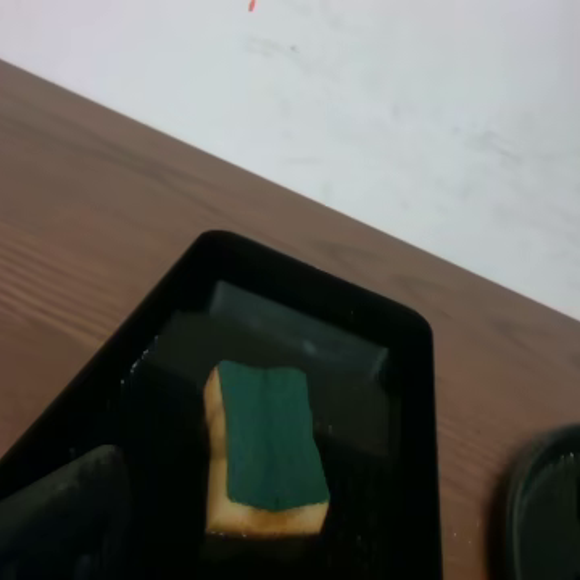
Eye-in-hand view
Which one is less far from the gripper tips: the sponge or the small tray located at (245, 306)? Answer: The sponge is nearest.
